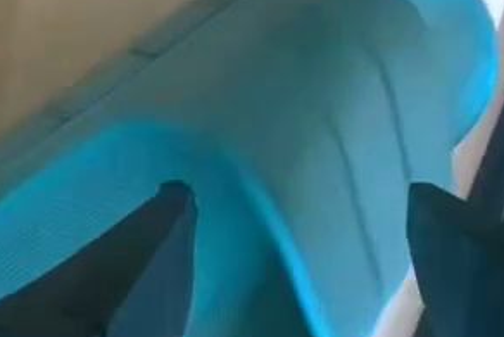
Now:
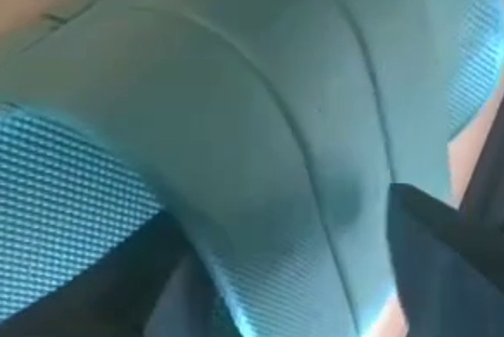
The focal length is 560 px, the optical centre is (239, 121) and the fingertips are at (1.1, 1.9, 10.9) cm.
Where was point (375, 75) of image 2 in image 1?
[395, 104]
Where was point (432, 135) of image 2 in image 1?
[440, 146]
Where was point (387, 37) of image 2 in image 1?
[405, 74]
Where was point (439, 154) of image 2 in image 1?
[445, 160]
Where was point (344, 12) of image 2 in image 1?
[371, 56]
